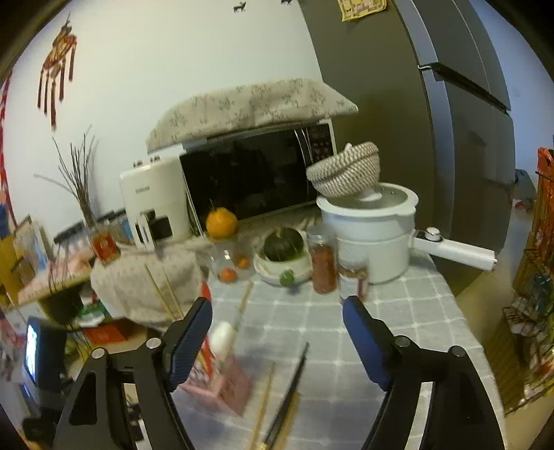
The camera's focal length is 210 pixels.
Please report the distance between the lens and the point at (x=107, y=219). (in cm) Round it. About 64 centimeters.
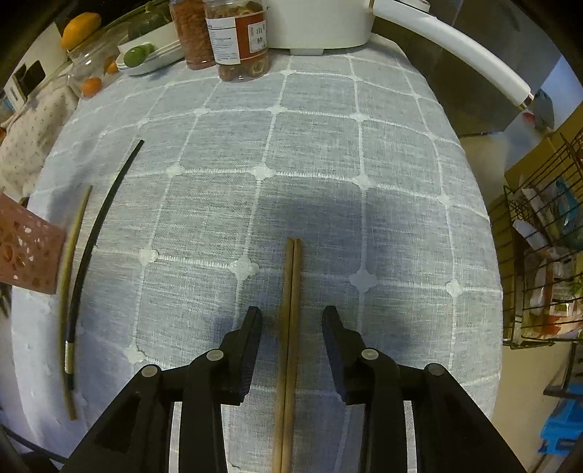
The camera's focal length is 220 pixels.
Please report the distance between the lens and the point at (x=231, y=391). (in cm) Round it. About 7 centimeters.
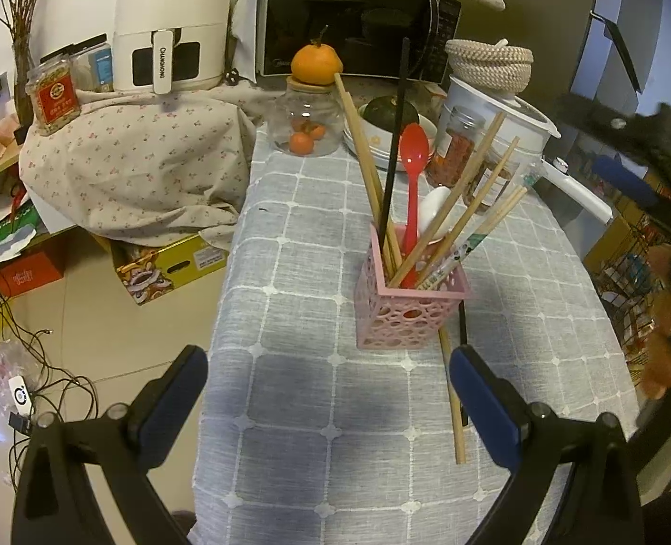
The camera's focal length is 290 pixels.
Please report the distance between the lens and the point at (x=166, y=138). (in cm) Round it. About 41 centimeters.
